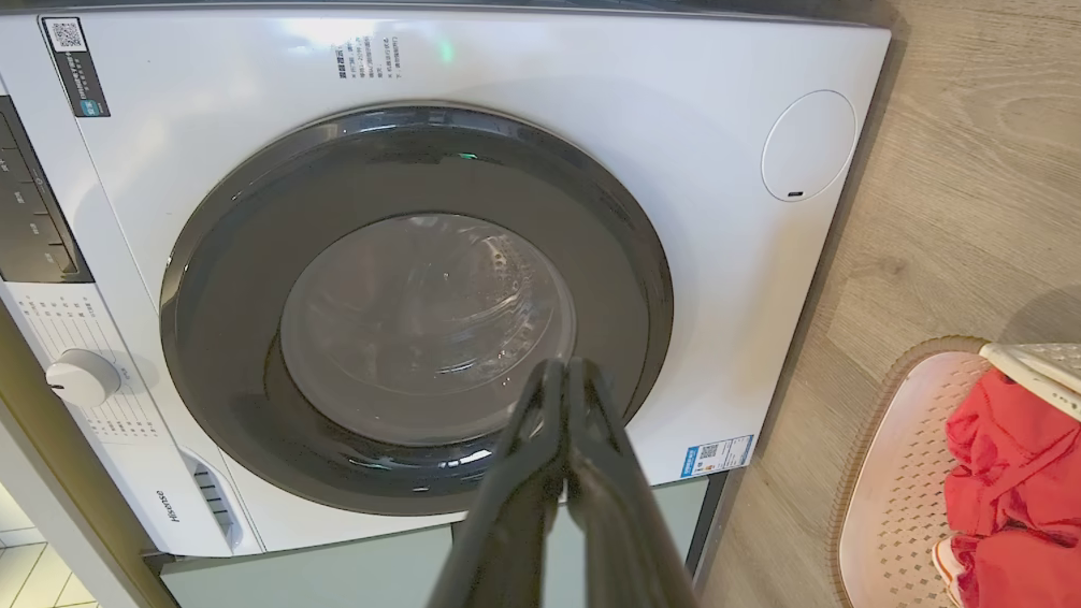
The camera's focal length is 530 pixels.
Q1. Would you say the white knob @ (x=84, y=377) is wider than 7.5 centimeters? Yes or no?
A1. no

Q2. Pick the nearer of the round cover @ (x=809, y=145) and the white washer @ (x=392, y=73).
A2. Should be the white washer.

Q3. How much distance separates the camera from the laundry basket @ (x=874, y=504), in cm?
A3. The depth is 46.3 centimeters.

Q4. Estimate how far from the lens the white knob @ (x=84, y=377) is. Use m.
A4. Approximately 0.482 meters.

